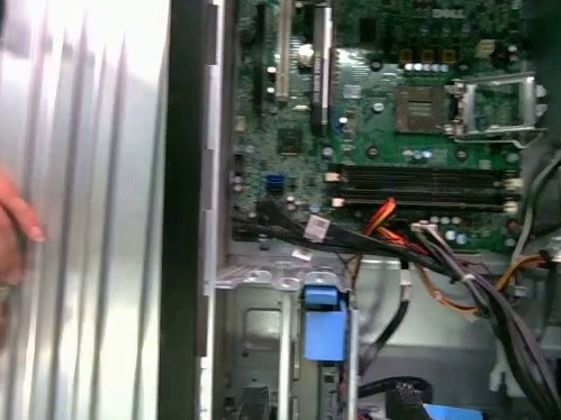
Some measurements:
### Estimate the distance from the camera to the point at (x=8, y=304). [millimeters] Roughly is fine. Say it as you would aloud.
Four hundred thirteen millimetres.

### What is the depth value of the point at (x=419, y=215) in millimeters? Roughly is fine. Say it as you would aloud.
Three hundred sixty-five millimetres.

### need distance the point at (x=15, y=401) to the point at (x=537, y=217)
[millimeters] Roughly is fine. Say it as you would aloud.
Four hundred ninety-five millimetres.

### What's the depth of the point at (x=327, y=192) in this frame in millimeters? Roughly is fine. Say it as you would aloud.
Three hundred seventy-one millimetres.

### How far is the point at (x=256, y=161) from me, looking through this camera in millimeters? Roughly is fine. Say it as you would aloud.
Three hundred eighty-five millimetres.

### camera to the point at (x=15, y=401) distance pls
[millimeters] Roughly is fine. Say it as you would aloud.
Four hundred ten millimetres.

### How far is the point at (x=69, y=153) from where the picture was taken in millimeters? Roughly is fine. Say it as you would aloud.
Four hundred seventeen millimetres.

